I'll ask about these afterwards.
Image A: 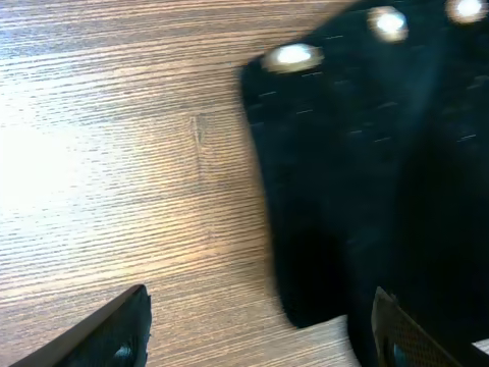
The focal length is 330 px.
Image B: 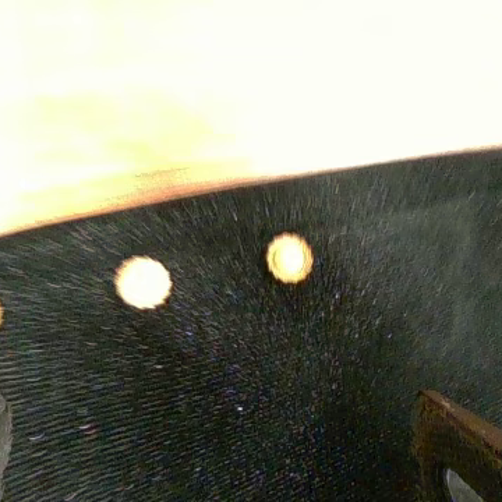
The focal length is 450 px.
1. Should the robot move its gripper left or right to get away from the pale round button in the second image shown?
Right.
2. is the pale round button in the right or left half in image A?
Right.
